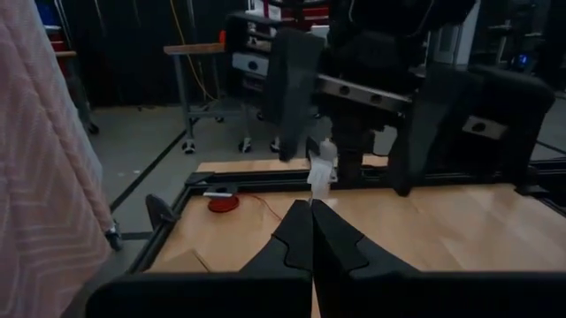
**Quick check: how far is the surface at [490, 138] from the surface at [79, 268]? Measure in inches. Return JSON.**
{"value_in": 52.8}

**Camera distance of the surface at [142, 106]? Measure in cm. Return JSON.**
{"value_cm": 427.4}

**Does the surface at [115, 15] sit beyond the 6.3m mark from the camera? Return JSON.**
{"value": false}

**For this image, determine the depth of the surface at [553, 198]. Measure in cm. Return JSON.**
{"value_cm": 56.4}

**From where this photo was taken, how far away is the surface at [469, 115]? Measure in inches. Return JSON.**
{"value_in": 5.8}

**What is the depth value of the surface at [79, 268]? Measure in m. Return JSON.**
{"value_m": 1.069}

